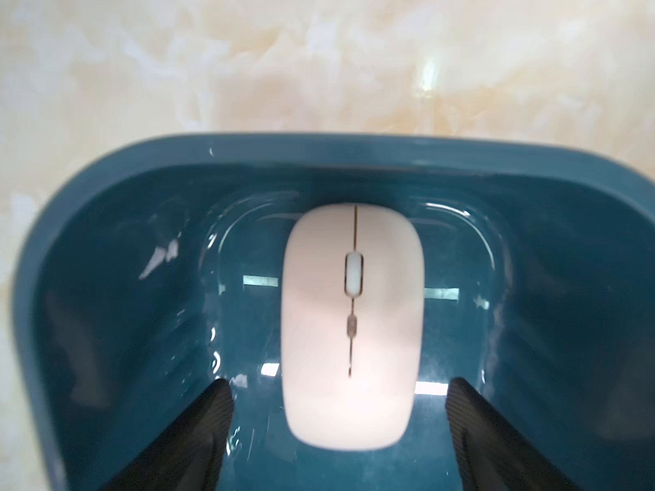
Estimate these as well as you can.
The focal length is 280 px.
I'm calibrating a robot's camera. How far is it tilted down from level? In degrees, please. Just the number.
74

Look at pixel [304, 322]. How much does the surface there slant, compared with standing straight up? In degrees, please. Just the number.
82

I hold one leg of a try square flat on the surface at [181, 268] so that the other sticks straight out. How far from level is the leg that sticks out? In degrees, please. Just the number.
10

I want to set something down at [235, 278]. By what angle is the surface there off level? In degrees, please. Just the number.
2

